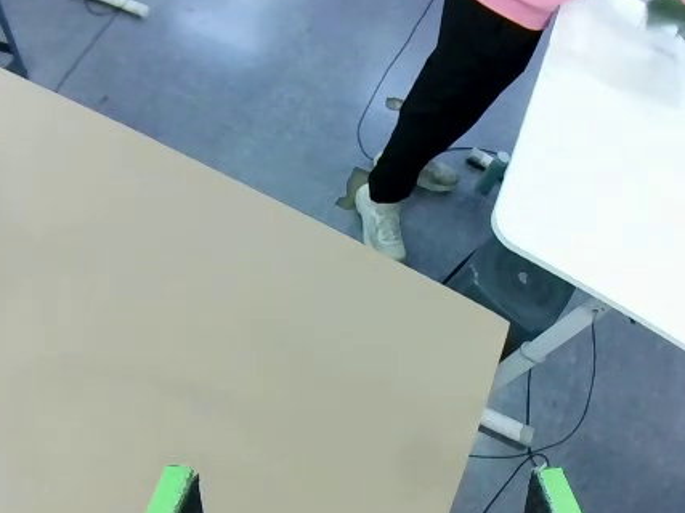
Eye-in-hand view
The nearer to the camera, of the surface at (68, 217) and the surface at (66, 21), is the surface at (68, 217).
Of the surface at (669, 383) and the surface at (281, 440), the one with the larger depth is the surface at (669, 383).
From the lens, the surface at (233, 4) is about 2.39 metres away.
